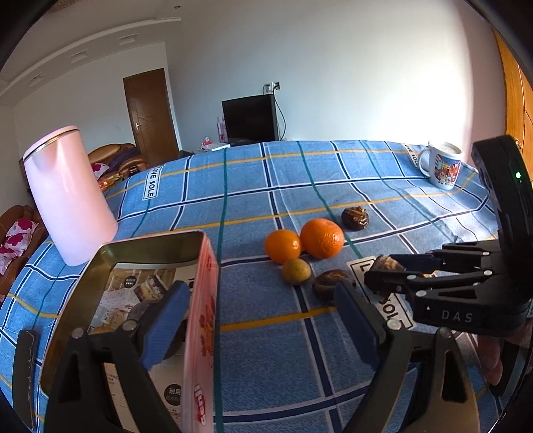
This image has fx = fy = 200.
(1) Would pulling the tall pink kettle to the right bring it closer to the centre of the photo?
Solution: Yes.
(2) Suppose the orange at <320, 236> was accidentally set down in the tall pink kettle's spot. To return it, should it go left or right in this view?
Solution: Right.
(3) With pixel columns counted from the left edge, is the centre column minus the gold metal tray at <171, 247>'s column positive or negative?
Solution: Positive.
